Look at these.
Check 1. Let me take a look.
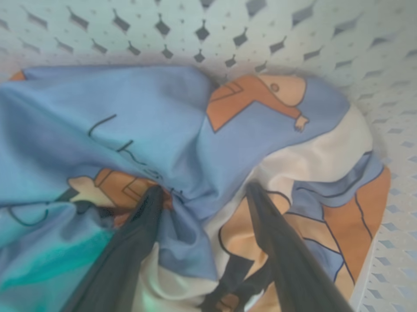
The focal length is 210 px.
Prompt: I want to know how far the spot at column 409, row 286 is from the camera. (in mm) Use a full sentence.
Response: From the lens, the spot at column 409, row 286 is about 108 mm away.

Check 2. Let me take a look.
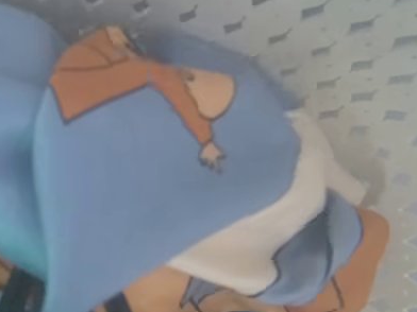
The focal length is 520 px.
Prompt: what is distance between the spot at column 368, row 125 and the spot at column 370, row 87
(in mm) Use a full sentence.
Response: The spot at column 368, row 125 and the spot at column 370, row 87 sit about 16 mm from each other.

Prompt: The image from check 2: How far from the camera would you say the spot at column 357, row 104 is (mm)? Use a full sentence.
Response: The spot at column 357, row 104 appears at a camera distance of 132 mm.

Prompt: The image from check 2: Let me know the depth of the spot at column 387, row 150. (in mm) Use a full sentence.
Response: The spot at column 387, row 150 lies at roughly 145 mm from the camera.

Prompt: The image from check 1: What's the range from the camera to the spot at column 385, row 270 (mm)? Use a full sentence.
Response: The spot at column 385, row 270 has a depth from the camera of 121 mm.

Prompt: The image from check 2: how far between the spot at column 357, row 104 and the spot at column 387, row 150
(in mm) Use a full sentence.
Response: distance from the spot at column 357, row 104 to the spot at column 387, row 150 is roughly 19 mm

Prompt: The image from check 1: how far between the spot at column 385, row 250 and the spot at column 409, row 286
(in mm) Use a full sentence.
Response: The vector from the spot at column 385, row 250 to the spot at column 409, row 286 has a length of 20 mm.

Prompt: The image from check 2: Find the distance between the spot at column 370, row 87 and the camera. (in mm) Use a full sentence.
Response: The spot at column 370, row 87 sits 125 mm from the camera.

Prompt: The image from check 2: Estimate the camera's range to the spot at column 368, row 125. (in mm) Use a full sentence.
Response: The z-distance from the camera to the spot at column 368, row 125 is 139 mm.

